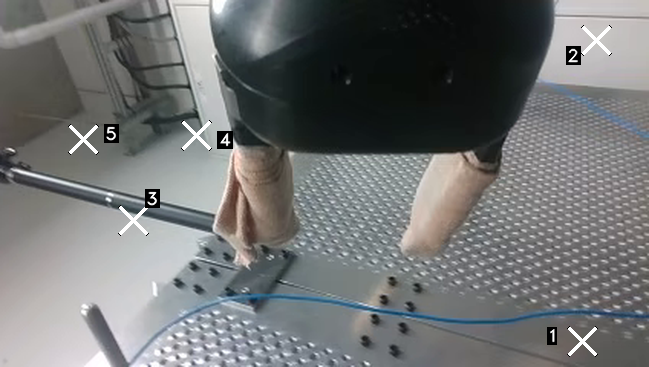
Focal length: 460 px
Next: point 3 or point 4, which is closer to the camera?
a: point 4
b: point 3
b
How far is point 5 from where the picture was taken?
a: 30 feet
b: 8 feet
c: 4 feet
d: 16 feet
b
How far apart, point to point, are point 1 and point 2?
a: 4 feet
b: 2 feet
a
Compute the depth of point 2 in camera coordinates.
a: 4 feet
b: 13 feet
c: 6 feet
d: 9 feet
a
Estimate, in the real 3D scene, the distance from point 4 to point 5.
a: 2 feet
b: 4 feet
a
